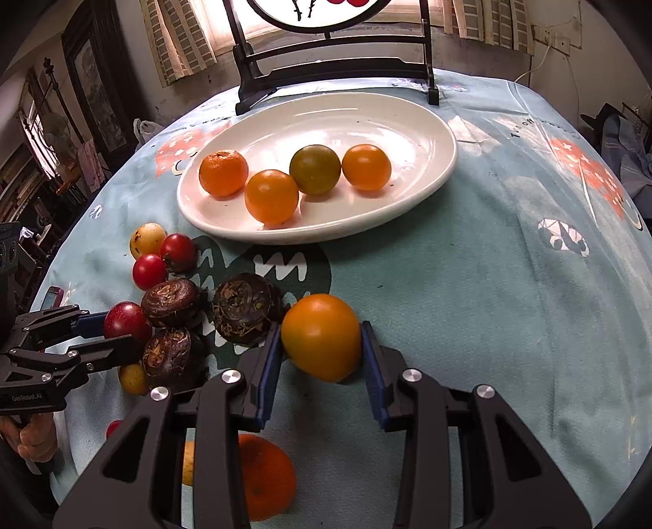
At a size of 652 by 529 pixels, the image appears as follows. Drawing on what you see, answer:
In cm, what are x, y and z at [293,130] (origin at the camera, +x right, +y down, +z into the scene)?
(-3.6, -16.6, 27.4)

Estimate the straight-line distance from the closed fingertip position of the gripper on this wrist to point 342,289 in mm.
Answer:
29

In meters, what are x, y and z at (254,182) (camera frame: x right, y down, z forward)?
(-0.045, -0.055, 0.155)

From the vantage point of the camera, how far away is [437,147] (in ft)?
0.610

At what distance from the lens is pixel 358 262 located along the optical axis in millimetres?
153

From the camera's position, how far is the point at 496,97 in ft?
0.945

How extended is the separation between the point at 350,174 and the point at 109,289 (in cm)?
25.5

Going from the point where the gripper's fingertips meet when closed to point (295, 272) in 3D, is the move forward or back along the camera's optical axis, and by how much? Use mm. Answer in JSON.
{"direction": "forward", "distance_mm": 26}

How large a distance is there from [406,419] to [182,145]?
456mm

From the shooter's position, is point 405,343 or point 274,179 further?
point 274,179

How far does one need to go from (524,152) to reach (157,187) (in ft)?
1.480

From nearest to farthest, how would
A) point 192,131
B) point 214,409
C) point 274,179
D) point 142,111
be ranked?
1. point 214,409
2. point 274,179
3. point 192,131
4. point 142,111

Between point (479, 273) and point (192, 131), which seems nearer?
point (479, 273)

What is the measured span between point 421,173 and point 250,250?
14.7 centimetres

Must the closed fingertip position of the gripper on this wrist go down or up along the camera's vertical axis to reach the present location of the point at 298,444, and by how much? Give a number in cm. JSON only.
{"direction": "down", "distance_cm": 5.1}

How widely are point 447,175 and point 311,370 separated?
13.9 cm

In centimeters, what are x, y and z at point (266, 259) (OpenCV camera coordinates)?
(-3.8, -0.4, 16.7)

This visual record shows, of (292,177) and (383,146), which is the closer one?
(292,177)

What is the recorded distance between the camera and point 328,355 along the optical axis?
10.0cm

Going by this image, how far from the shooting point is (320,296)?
4.52 inches

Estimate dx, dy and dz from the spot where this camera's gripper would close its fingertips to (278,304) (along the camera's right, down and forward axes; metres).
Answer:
(-0.026, -0.015, 0.010)

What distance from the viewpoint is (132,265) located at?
198mm

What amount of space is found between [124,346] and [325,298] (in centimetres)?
12.8

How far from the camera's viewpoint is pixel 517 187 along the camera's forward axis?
0.498 ft

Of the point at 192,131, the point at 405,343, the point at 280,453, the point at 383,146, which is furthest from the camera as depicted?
the point at 192,131

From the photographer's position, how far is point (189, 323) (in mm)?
140

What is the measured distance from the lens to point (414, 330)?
12.2 centimetres
